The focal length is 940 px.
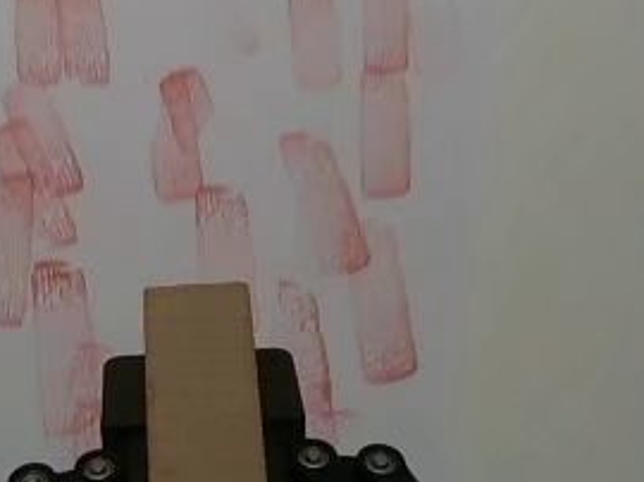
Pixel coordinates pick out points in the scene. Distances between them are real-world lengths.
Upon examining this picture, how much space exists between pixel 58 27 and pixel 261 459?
5.94 inches

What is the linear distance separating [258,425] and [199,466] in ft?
0.04

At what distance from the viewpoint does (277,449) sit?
0.15 metres

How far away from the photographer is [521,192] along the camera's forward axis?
236 millimetres

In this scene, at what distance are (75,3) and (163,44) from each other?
0.03 meters

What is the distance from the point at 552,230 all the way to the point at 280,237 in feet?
0.21

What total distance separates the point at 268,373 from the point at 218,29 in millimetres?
123

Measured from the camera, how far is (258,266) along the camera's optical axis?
0.22 meters

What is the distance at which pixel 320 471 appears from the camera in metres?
0.15

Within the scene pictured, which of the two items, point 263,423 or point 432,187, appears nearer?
point 263,423

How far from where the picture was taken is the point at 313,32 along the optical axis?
0.833ft

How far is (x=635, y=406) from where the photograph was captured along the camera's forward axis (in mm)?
215

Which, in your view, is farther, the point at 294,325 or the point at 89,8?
the point at 89,8

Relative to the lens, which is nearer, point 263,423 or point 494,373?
point 263,423

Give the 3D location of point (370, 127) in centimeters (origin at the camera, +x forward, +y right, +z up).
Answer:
(24.2, 1.2, 2.9)

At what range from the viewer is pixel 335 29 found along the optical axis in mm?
255

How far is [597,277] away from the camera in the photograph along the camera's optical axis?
0.23m

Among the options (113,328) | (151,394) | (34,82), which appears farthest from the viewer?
(34,82)

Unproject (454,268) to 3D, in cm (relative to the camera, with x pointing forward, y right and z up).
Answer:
(22.6, 3.0, -0.6)

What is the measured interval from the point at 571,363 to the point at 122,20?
14.3 cm

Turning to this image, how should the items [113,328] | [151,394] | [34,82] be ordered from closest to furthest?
[151,394] < [113,328] < [34,82]

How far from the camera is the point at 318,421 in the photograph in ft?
0.68

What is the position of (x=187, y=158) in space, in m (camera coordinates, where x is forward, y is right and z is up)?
(0.234, -0.034, 0.021)
